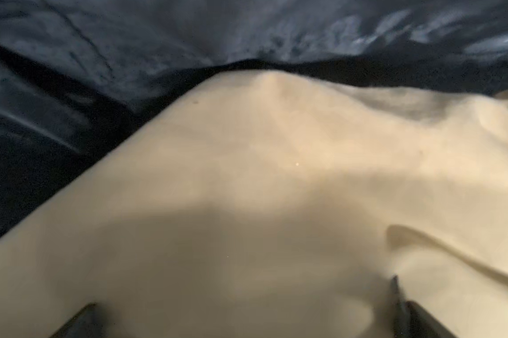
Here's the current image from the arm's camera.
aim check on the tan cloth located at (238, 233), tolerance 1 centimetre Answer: No
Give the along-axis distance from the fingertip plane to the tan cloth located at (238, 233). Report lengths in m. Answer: 0.014 metres ahead.
